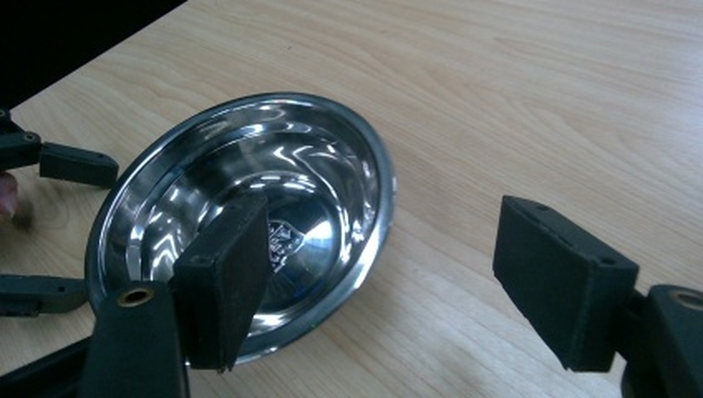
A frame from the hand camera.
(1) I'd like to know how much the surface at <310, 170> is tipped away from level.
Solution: About 53°.
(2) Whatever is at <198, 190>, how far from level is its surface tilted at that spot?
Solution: About 45°.
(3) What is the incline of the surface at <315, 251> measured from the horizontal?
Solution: About 5°.
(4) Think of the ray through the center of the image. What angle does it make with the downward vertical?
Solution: About 37°.
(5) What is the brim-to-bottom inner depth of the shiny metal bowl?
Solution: About 4 centimeters.
